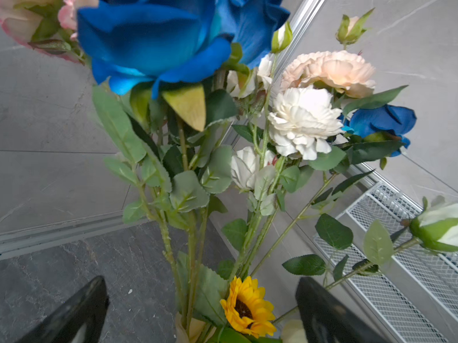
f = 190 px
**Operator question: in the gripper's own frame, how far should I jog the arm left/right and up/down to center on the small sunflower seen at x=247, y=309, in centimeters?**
The gripper should go 5.1 cm to the right and 16.1 cm down.

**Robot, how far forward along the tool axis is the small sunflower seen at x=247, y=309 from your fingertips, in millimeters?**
About 84 mm.

